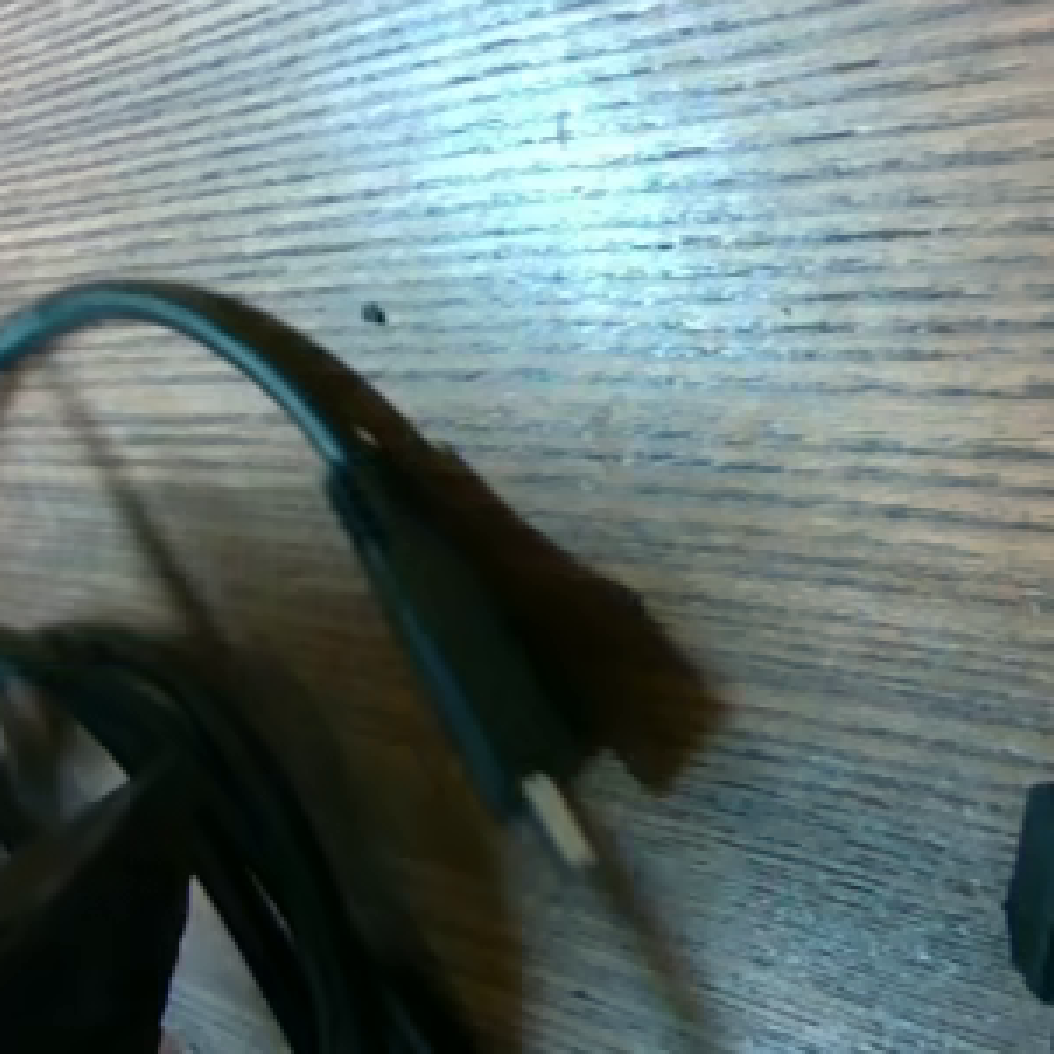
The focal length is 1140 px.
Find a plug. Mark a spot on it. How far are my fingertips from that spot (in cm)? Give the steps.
Where the fingertips would meet: at (619, 838), depth ≈ 9.5 cm
Plug: at (505, 723), depth ≈ 12.0 cm
Ahead = object depth − fingertip depth = 12.0 − 9.5 = 2.5 cm
Right of the fingertips ≈ -1.2 cm
Down from the fingertips ≈ -0.3 cm
Distance = √(ahead² + right² + down²) = √(2.5² + (-1.2)² + (-0.3)²) = 2.8 cm
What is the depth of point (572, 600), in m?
0.124
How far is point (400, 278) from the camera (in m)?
0.133
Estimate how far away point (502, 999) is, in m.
0.138
